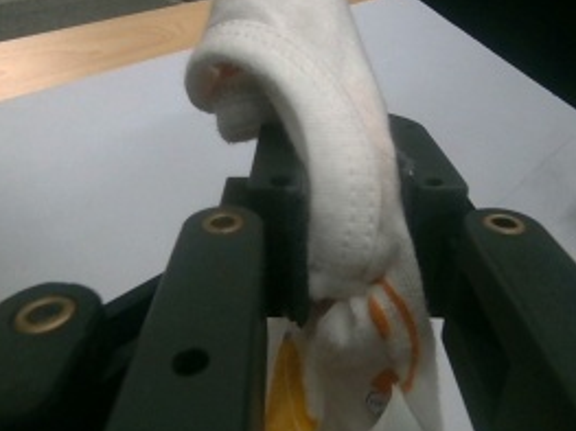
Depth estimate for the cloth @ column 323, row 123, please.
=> It's about 9 cm away.
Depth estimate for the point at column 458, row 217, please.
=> It's about 9 cm away.
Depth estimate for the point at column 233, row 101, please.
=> It's about 11 cm away.
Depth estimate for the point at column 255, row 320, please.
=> It's about 6 cm away.
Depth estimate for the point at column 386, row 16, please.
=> It's about 59 cm away.
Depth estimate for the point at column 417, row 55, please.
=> It's about 54 cm away.
